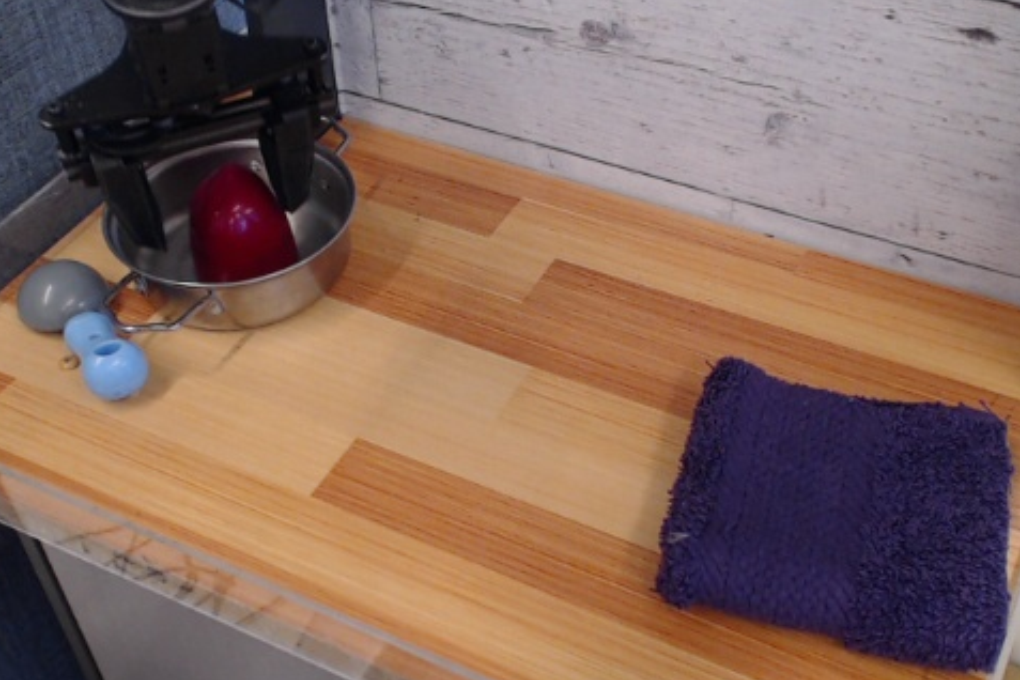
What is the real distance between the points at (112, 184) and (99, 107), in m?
0.028
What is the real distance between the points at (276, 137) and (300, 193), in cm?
3.3
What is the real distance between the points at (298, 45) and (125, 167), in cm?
7.6
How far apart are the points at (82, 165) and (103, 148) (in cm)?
1.2
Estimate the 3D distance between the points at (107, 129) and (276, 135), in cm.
5.9
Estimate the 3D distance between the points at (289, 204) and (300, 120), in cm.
4.3
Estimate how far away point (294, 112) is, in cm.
47.2
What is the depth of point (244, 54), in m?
0.467
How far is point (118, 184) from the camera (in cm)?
46.4
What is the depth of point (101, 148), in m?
0.458
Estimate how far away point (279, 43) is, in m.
0.470
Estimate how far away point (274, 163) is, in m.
0.502
